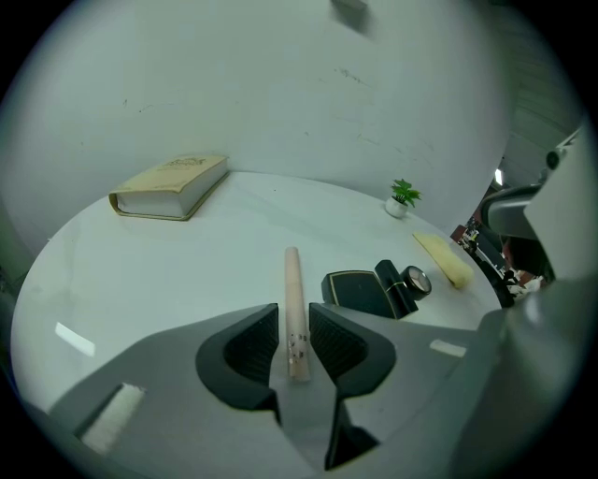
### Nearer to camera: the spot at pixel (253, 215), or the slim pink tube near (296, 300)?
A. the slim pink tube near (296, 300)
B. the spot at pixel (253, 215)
A.

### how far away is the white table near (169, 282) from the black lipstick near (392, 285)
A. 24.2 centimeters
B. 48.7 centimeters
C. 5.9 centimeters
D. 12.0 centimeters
A.

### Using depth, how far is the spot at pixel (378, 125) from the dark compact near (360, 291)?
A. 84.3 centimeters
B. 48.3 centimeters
B.

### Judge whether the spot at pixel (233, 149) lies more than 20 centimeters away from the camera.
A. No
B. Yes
B.

